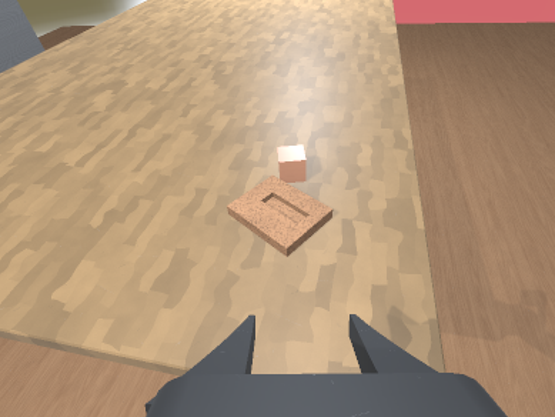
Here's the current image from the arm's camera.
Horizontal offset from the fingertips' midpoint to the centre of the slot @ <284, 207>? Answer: approx. 9.0 inches
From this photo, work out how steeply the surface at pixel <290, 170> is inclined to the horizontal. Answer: approx. 90 degrees
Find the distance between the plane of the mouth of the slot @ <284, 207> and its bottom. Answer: approx. 0.3 inches
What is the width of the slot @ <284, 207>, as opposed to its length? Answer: approx. 0.9 inches
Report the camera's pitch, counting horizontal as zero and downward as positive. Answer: approx. 44 degrees
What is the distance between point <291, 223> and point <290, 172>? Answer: approx. 3.9 inches
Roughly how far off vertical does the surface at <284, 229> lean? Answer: approx. 89 degrees
